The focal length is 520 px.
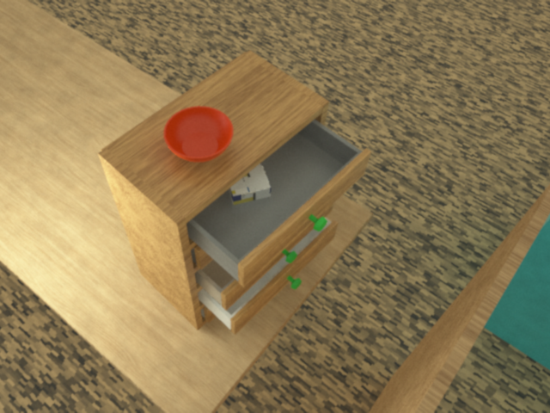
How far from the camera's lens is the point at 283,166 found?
1.010 metres

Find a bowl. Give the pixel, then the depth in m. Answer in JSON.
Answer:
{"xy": [198, 133], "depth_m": 0.926}

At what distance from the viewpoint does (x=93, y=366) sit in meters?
2.019

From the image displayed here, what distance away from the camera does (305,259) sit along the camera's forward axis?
1159mm

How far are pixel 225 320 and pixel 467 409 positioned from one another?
1.353 metres

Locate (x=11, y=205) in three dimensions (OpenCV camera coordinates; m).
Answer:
(-0.710, -0.003, 1.371)

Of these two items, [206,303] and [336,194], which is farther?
[206,303]

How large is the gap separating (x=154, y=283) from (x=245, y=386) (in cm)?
94.7

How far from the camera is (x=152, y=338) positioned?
1191 millimetres

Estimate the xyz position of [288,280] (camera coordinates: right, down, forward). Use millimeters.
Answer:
(28, 159, 1138)

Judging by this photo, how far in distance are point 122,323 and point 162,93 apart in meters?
0.759

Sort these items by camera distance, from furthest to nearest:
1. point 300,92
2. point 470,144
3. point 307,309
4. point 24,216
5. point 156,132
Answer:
1. point 470,144
2. point 307,309
3. point 24,216
4. point 300,92
5. point 156,132

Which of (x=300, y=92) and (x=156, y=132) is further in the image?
(x=300, y=92)

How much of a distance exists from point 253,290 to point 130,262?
13.71 inches

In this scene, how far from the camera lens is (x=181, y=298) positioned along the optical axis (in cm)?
112.5

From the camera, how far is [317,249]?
1.184m

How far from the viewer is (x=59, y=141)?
1.503m

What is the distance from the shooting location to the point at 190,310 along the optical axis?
1132mm
